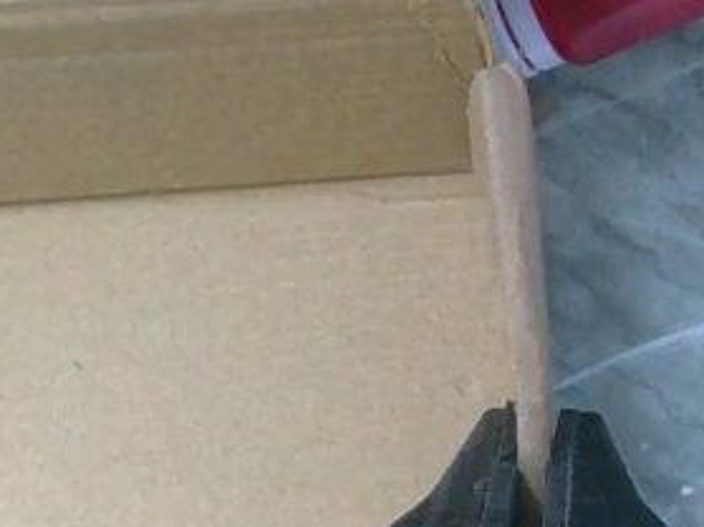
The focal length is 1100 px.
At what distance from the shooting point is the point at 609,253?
17.3 centimetres

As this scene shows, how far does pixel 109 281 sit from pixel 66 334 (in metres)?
0.01

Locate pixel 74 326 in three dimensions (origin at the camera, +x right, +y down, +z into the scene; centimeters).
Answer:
(-4.3, 1.0, 19.0)

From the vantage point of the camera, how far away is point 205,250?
0.613 ft

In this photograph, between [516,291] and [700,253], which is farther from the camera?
[700,253]

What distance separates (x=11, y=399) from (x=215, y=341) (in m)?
0.03

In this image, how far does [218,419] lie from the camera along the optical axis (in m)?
0.18

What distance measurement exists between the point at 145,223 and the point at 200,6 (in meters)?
0.06

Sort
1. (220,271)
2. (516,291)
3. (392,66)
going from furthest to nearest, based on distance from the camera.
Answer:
(220,271), (392,66), (516,291)

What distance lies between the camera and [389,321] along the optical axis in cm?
17.7

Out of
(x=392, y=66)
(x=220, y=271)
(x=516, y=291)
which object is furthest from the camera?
(x=220, y=271)

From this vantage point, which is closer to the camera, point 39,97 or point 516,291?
point 516,291

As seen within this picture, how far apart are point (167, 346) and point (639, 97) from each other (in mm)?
85

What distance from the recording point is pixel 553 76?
0.17m

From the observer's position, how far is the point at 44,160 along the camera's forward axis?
0.595 feet

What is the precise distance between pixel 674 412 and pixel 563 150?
0.05 m

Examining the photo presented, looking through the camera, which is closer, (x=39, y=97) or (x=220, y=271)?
(x=39, y=97)

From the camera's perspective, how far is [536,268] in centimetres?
12.3

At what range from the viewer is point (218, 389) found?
0.595 feet

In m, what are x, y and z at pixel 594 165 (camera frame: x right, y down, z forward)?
(0.039, -0.016, 0.171)

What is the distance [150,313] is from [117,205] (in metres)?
0.02

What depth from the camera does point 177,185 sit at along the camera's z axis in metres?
0.19

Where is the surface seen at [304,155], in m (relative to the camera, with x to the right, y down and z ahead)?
(-0.006, -0.017, 0.175)
